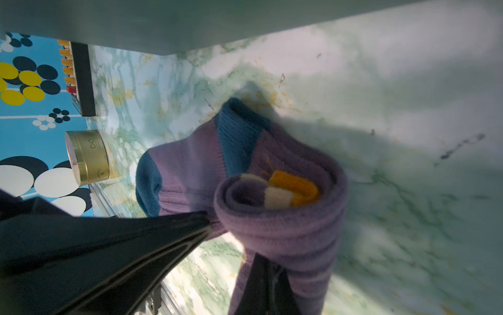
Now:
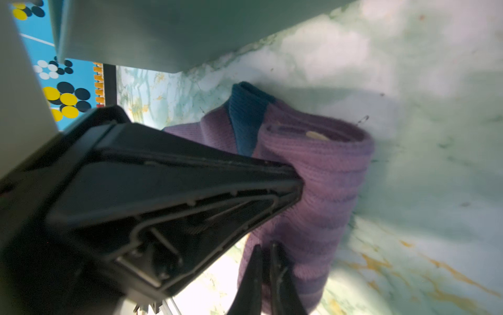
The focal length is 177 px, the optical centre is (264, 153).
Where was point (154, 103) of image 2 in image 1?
[141, 89]
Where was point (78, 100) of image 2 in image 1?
[42, 79]
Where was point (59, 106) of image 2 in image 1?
[19, 87]
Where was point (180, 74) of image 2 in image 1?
[174, 55]
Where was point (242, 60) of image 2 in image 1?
[270, 40]
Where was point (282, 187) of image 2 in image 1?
moved
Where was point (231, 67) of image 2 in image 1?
[252, 48]
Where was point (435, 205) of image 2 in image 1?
out of view
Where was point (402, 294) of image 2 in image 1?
out of view
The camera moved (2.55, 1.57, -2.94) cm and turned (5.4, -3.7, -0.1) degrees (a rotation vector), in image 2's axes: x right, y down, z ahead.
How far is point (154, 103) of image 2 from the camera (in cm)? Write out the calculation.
Same point in image 1: (141, 89)
Lens distortion: small
With the camera's turn undone = (141, 89) rotated by (-5.4, 3.7, 0.1) degrees = (160, 109)
Parallax in x = 160 - 154 = 6 px, too small to triangulate
Depth ≈ 24.0 cm
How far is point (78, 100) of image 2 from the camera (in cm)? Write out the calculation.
Same point in image 1: (42, 79)
Lens distortion: small
With the camera's turn undone = (42, 79) rotated by (-5.4, 3.7, 0.1) degrees = (76, 102)
Parallax in x = 76 - 78 = -2 px, too small to triangulate
Depth ≈ 44.8 cm
